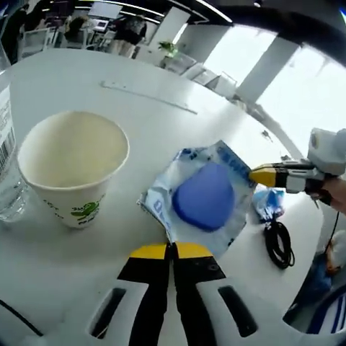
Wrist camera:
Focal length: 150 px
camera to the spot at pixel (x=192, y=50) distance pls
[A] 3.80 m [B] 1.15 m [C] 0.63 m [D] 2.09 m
A
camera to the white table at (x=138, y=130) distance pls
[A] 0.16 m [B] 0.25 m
B
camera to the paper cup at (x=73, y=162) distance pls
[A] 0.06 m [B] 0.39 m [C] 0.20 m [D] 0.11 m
D
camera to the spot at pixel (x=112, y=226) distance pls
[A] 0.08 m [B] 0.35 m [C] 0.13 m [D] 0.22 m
C
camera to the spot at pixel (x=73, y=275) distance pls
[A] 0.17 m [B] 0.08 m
B
